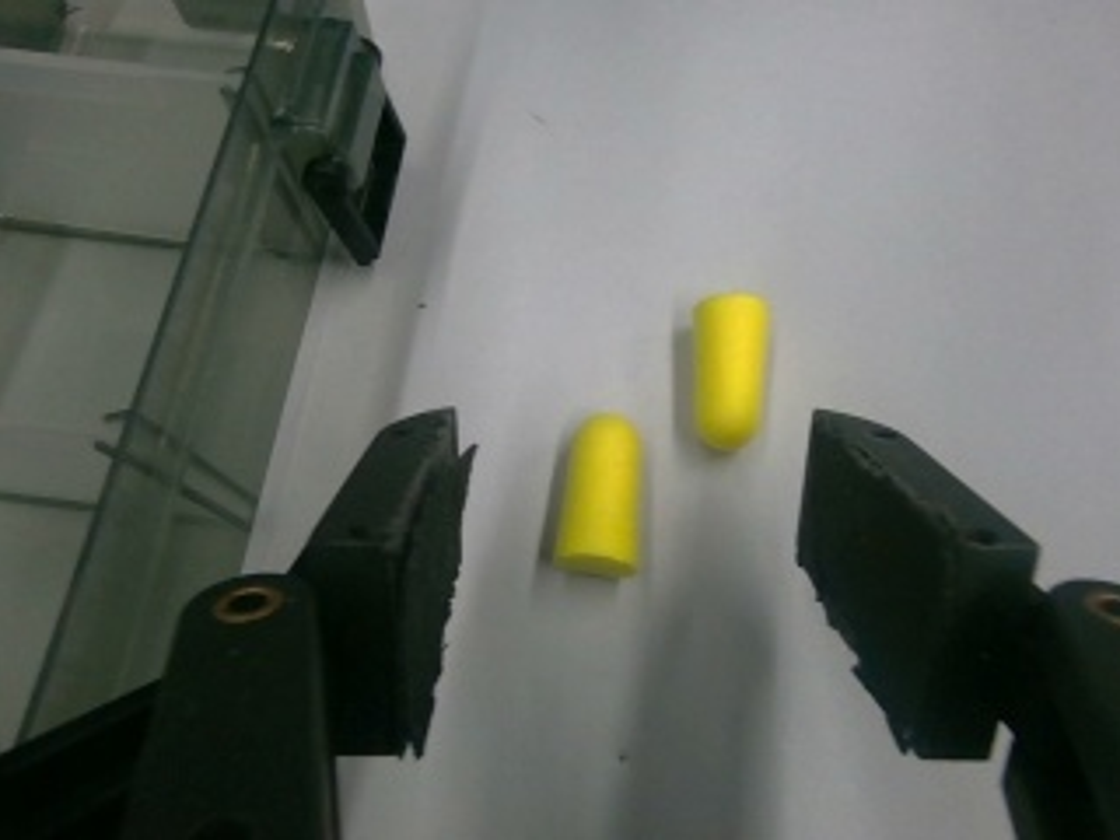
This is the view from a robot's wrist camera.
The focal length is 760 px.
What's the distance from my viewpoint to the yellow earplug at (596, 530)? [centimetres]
Maybe 10.9 cm.
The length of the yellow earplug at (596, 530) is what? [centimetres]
About 2.4 cm, I think.
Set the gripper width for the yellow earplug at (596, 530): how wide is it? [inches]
Just about 0.5 in.
